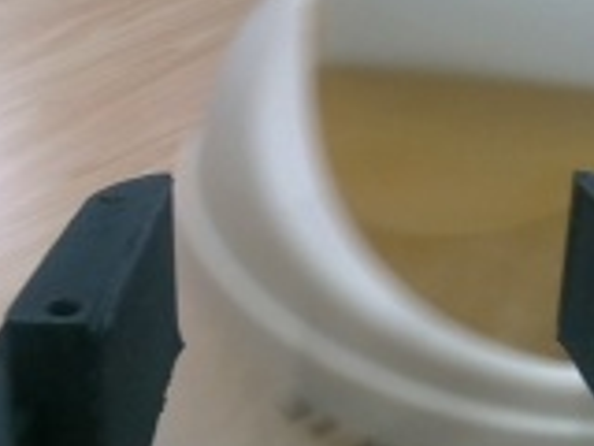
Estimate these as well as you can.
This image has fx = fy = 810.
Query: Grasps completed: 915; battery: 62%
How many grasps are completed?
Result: 915 grasps
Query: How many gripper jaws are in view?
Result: Two
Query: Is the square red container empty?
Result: The container is round and white, not square and red.
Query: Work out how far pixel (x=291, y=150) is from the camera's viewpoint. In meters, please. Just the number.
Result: 0.139
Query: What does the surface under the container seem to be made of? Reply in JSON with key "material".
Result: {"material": "wood"}
